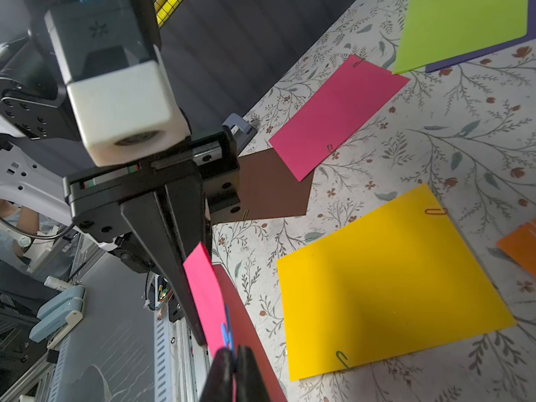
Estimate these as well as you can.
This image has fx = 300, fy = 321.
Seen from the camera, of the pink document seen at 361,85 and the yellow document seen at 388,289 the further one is the pink document.
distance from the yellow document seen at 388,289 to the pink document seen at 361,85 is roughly 0.32 m
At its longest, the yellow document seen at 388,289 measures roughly 0.21 m.
